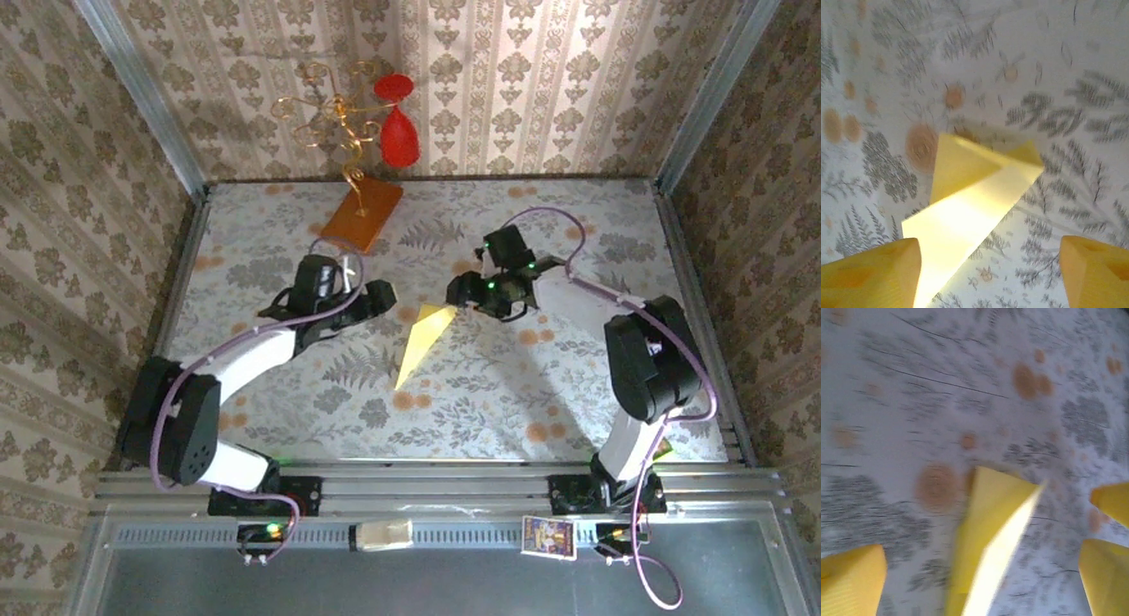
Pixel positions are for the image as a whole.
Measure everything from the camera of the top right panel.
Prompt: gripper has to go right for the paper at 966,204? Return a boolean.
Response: false

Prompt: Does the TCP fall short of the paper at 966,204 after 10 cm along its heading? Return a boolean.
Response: false

